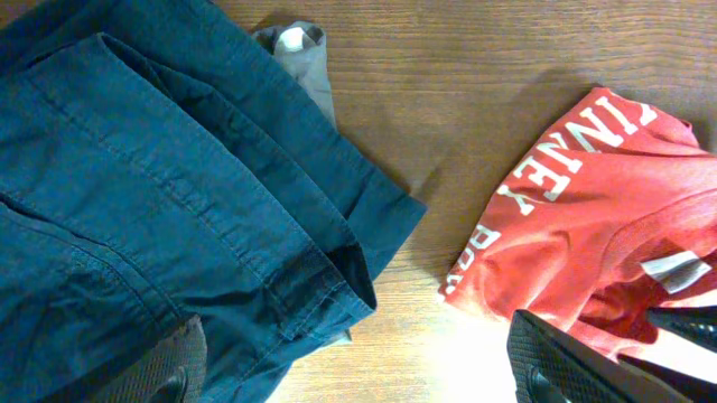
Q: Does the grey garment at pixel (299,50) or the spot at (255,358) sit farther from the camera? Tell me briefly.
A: The more distant is the grey garment at pixel (299,50).
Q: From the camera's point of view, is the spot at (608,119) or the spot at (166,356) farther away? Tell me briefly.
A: The spot at (608,119) lies farther out.
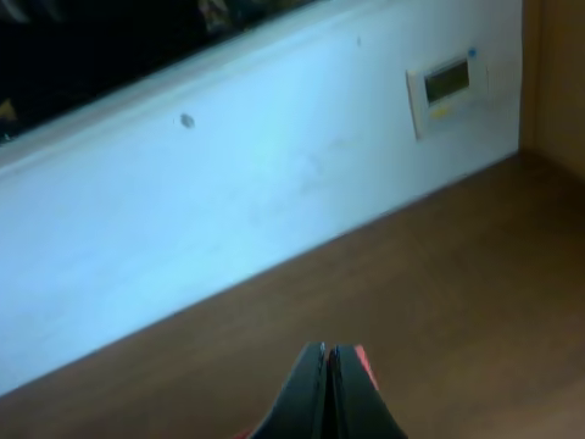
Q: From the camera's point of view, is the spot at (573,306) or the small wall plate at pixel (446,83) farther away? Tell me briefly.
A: The small wall plate at pixel (446,83) lies farther out.
